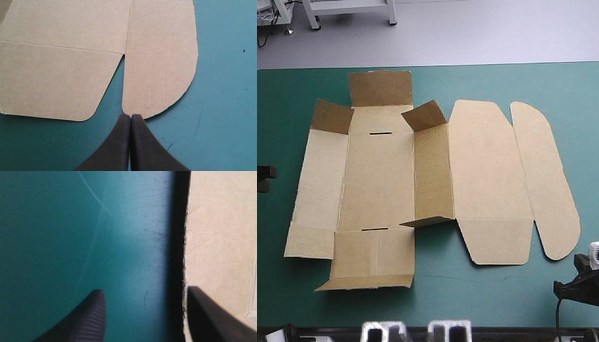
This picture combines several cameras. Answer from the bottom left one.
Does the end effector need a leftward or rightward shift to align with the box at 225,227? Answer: right
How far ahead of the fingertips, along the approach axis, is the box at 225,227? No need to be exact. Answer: 14 centimetres
